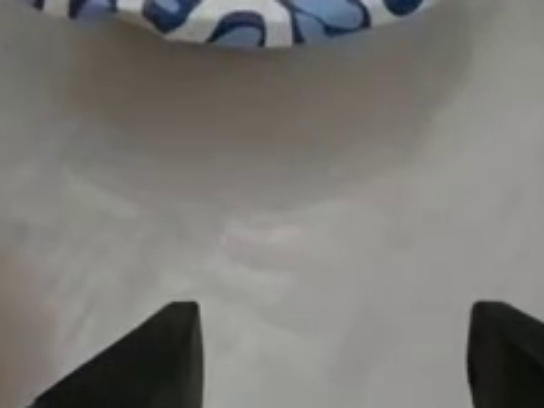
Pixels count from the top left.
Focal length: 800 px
The range from the camera to the point at [409, 164] is 0.224 m.
The camera sees the point at [429, 330] at a depth of 0.195 m.
In this photo, of the point at [70, 147] and the point at [480, 389], the more distant one is the point at [70, 147].
The image puts the point at [124, 246] at a depth of 0.206 m.
Along the camera's viewing axis, the point at [409, 248] is 0.208 m out.
The range from the camera to the point at [191, 114] is 0.232 m.
